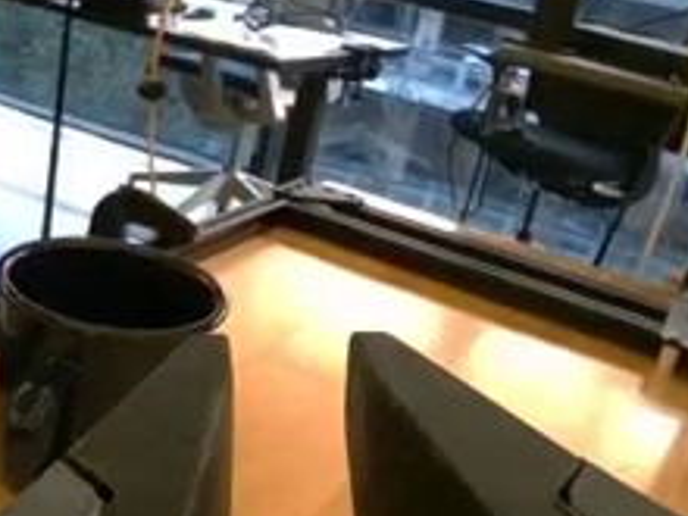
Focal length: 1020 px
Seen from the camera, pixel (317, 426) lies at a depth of 55 cm.
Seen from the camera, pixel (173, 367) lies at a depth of 9 cm.
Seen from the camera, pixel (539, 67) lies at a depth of 112 cm.
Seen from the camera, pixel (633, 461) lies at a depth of 61 cm.
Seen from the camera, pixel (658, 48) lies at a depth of 117 cm.
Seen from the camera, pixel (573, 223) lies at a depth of 299 cm.
